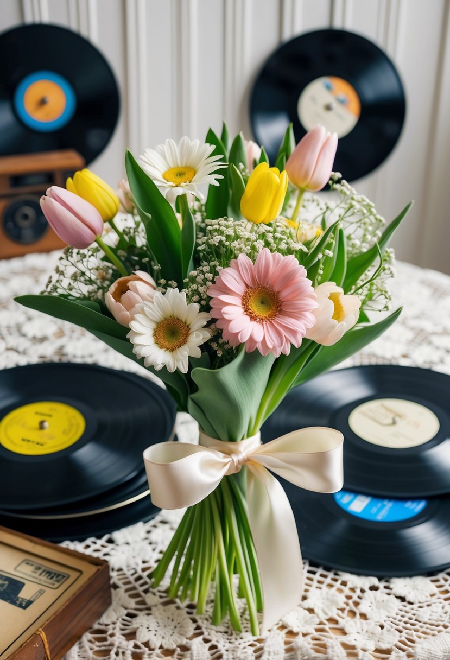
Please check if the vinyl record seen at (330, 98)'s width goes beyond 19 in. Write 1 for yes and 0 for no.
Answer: 0
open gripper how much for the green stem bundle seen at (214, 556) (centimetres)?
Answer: 7.5 cm
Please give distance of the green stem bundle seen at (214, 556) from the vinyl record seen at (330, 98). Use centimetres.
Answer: 172.4 cm
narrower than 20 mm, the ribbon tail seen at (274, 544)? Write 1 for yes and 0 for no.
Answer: 0
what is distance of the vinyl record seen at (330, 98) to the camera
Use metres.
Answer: 2.370 m
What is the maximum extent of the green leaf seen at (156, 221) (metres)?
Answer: 0.108 m
